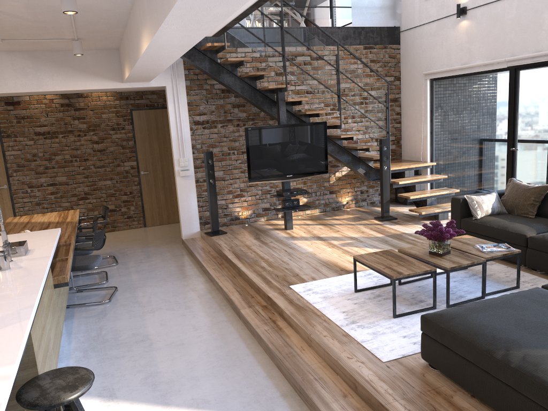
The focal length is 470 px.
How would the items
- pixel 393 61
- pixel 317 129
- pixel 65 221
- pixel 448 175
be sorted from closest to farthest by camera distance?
pixel 65 221 → pixel 317 129 → pixel 448 175 → pixel 393 61

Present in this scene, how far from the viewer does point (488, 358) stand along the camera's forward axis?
8.18 feet

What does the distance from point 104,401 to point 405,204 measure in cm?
608

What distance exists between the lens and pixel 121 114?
27.0ft

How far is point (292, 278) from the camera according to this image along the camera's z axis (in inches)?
192

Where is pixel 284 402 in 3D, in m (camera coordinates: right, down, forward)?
(0.07, 1.24, 3.11)

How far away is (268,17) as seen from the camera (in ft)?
20.0

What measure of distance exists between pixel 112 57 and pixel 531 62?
17.5 ft

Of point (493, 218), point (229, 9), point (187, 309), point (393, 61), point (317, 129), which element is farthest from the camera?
point (393, 61)

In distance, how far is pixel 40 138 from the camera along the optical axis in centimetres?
786

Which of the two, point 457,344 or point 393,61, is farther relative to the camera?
point 393,61

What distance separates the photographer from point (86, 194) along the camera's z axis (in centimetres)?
826

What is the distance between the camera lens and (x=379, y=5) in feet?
25.0

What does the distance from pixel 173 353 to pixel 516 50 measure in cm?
532

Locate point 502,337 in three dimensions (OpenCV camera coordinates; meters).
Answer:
(1.24, 0.68, 2.58)

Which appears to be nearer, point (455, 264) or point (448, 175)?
point (455, 264)

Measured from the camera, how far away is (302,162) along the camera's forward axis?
262 inches

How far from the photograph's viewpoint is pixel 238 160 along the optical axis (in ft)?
23.9

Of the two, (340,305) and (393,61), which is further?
(393,61)

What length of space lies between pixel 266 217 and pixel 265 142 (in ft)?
5.23

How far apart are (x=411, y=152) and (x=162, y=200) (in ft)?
14.8

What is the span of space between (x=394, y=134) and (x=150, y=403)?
6366 millimetres

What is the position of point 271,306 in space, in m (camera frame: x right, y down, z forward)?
(-0.03, 0.87, 4.41)
